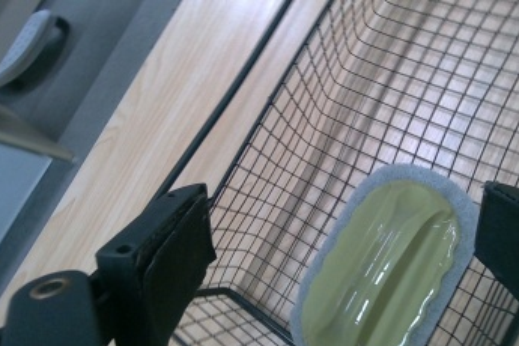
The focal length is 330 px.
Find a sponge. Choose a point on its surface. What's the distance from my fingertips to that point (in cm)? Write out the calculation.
Where the fingertips would meet: at (336, 202), depth ≈ 11.4 cm
Sponge: at (382, 277), depth ≈ 17.1 cm
Forward = object depth - fingertip depth = 17.1 - 11.4 = 5.7 cm
Right of the fingertips ≈ 2.9 cm
Down from the fingertips ≈ 4.3 cm
Straight-line distance = sqrt(forward^2 + right^2 + down^2) = sqrt(5.7^2 + 2.9^2 + 4.3^2) = 7.7 cm
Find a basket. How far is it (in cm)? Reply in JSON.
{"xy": [468, 88], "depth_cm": 22.3}
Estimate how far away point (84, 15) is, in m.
1.421
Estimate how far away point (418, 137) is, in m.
0.226
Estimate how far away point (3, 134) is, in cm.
103.9
